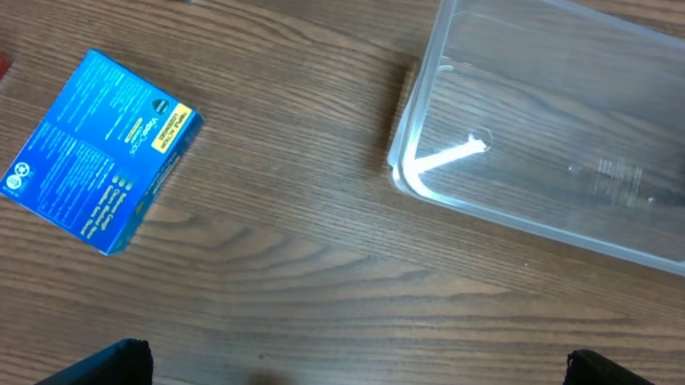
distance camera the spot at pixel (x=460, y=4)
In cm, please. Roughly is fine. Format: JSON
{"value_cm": 34}
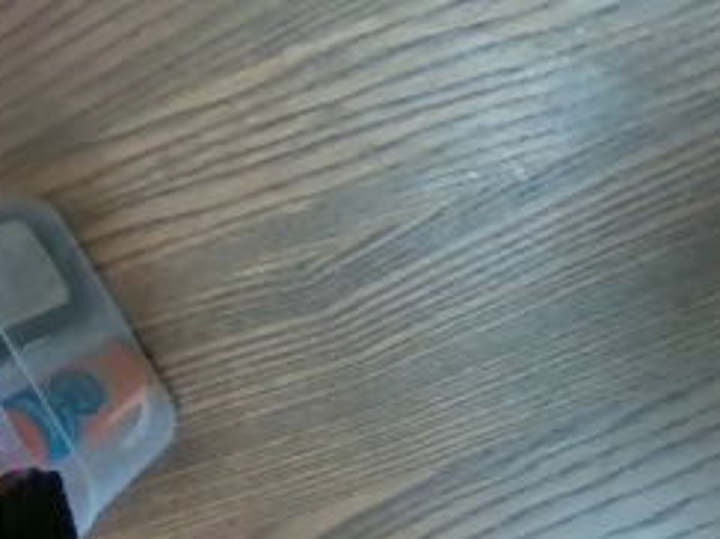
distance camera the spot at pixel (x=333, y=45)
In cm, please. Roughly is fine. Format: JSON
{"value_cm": 35}
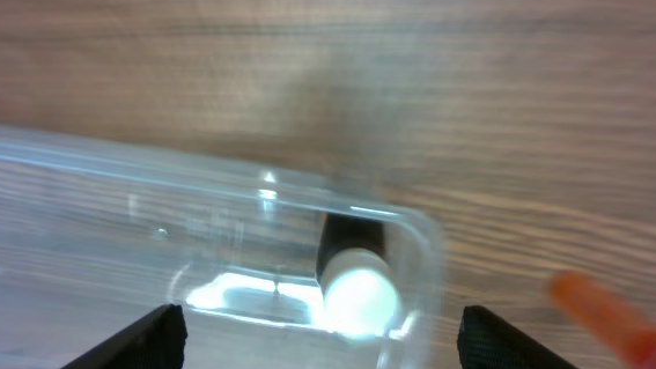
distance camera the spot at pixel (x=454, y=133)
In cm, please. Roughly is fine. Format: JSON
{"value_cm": 25}
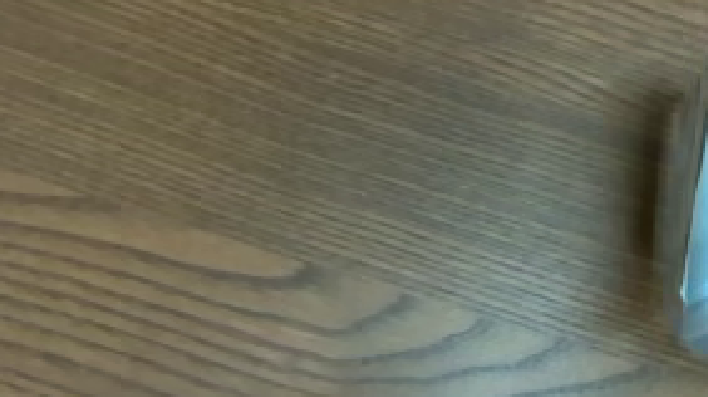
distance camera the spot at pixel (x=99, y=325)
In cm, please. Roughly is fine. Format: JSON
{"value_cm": 31}
